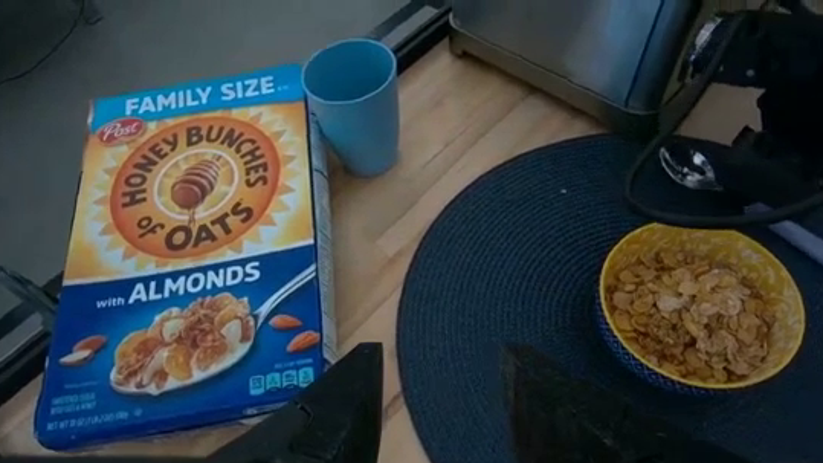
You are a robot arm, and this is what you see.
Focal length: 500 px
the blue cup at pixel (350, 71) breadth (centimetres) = 7.2
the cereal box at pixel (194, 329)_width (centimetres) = 20.8
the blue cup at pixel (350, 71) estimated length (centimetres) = 11.3
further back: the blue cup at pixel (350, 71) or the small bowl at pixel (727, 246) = blue cup
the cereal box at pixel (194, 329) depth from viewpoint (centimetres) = 35.6
